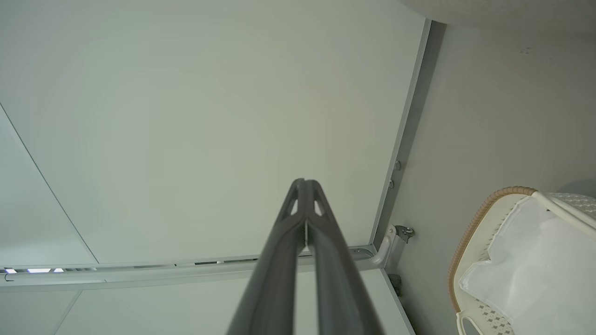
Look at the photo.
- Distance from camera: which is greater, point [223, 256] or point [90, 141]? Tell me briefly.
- Point [223, 256] is farther.
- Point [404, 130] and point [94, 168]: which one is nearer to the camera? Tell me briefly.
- Should be point [94, 168].
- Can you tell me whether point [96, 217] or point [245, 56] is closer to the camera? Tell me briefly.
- Closer: point [245, 56]
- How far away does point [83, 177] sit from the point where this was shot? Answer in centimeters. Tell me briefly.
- Maybe 67.5 cm.
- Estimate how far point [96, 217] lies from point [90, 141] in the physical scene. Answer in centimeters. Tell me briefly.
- Close to 28.9 cm.
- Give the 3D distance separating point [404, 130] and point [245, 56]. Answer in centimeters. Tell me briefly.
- The distance is about 58.9 cm.
